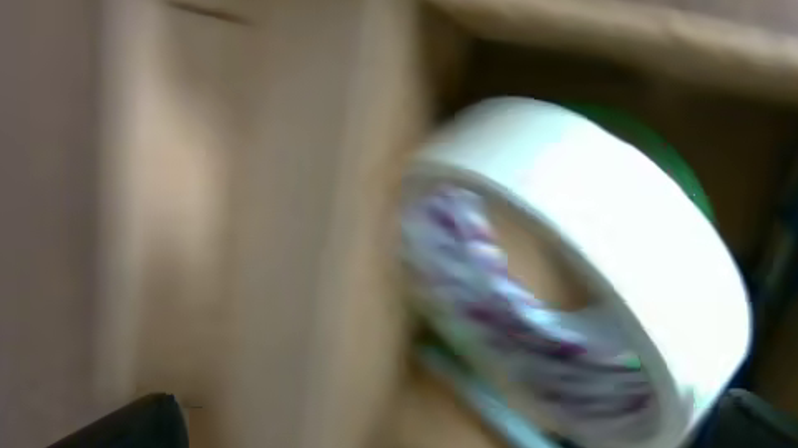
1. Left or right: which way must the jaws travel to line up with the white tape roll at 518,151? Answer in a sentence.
To bring the tool in line with the white tape roll at 518,151, nudge it right.
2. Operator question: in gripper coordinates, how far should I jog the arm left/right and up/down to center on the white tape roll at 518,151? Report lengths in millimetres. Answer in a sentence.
To line the gripper up with the white tape roll at 518,151 in its own frame, it should move 14 mm to the right and 36 mm up.
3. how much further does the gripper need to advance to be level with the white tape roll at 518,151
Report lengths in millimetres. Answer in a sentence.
Projected onto the approach axis, the distance from the fingertips to the white tape roll at 518,151 comes to 41 mm.
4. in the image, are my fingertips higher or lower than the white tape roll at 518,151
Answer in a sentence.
In the image, the fingertips appear lower than the white tape roll at 518,151.
